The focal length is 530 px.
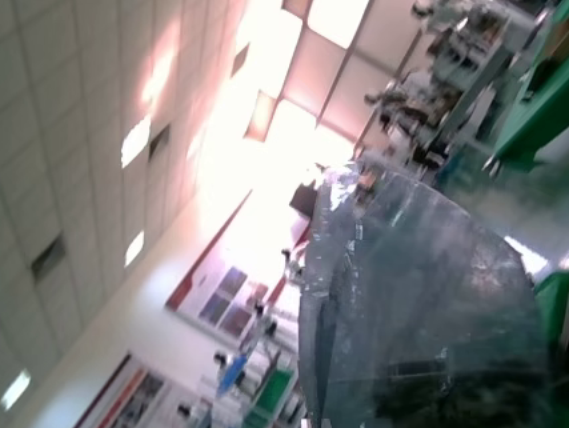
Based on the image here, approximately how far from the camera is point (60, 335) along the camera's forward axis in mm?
7203

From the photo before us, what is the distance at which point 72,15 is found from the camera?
13.992ft

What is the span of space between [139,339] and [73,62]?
14.993 ft

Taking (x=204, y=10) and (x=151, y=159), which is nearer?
(x=204, y=10)

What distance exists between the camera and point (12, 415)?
6997 millimetres

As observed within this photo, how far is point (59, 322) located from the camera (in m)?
6.946

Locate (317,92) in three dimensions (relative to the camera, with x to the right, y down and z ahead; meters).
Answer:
(0.577, -2.076, 9.130)

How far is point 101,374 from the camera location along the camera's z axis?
750.4 cm

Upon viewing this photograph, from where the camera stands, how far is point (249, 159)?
9.798m

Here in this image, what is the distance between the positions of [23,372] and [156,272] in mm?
2482

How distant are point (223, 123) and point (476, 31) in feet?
17.718

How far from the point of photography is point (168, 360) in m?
7.637

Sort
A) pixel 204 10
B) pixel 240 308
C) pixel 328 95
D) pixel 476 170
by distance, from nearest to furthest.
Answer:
pixel 476 170 → pixel 204 10 → pixel 240 308 → pixel 328 95

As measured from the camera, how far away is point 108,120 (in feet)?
18.380

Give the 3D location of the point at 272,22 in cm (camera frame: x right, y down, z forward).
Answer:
(-19.3, -314.6, 878.8)

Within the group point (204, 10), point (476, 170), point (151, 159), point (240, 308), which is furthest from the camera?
point (240, 308)

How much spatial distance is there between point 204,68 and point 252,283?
3324 mm

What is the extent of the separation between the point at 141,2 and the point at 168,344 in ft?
15.820

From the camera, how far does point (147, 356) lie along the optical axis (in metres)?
7.668

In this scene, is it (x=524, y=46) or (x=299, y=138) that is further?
(x=299, y=138)

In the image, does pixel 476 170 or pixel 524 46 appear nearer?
pixel 524 46

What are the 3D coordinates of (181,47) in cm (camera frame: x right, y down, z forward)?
(-120.4, -195.3, 629.2)

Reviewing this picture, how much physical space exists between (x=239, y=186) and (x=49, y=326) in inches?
158.70
